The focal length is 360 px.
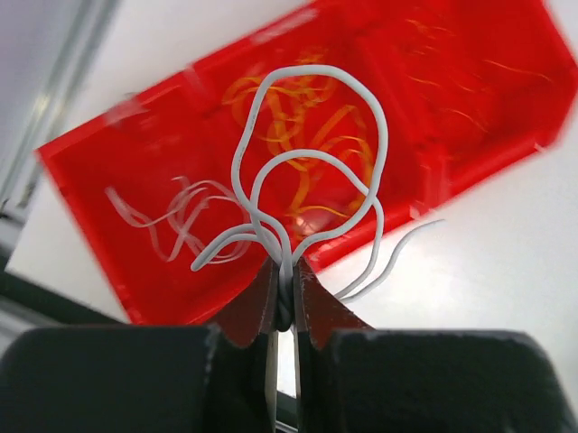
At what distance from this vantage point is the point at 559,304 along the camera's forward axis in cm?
32.7

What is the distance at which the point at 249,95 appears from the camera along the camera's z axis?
0.276 metres

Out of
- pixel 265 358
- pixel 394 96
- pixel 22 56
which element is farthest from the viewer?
pixel 22 56

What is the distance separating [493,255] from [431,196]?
0.366 feet

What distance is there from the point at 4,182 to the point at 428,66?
40.5 cm

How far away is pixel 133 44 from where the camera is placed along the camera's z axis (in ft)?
1.035

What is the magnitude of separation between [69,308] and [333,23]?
0.337 m

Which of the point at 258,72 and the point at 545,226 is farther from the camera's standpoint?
the point at 545,226

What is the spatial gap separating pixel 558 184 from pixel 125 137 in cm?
37.2

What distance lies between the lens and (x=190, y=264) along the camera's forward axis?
0.317 metres

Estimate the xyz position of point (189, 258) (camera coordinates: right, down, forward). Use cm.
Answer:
(-9.1, 3.2, 31.6)

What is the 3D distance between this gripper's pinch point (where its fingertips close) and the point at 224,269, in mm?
179

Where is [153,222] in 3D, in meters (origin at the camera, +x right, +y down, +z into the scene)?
(-0.123, 0.000, 0.313)

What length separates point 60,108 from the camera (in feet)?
1.077

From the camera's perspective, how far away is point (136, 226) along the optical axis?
303 millimetres

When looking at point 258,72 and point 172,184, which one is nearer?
point 258,72

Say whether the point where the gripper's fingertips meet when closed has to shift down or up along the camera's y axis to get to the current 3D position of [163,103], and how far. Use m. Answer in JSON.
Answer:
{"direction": "up", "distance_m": 0.098}

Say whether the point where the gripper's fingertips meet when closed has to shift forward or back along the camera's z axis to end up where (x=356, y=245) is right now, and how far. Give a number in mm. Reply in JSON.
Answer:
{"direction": "forward", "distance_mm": 132}

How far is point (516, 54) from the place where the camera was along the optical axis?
0.270 m

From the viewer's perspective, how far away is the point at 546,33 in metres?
0.243

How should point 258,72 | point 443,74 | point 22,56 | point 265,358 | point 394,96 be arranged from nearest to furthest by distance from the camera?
point 265,358 < point 394,96 < point 258,72 < point 443,74 < point 22,56

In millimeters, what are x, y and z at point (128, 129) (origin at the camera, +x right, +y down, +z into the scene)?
(-115, -66, 249)

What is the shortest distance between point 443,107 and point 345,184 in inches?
4.28

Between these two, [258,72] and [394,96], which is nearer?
[394,96]

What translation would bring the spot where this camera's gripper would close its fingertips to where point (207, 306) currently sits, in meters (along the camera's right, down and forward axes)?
(-0.066, 0.050, 0.134)

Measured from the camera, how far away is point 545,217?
0.322 meters

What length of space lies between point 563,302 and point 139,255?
1.252 ft
